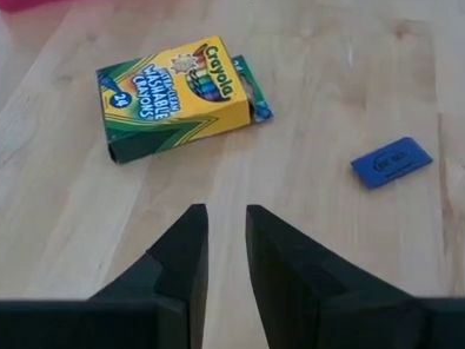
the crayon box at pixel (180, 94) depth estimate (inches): 10.3
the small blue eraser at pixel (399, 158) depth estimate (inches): 9.4
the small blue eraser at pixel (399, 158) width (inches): 0.9
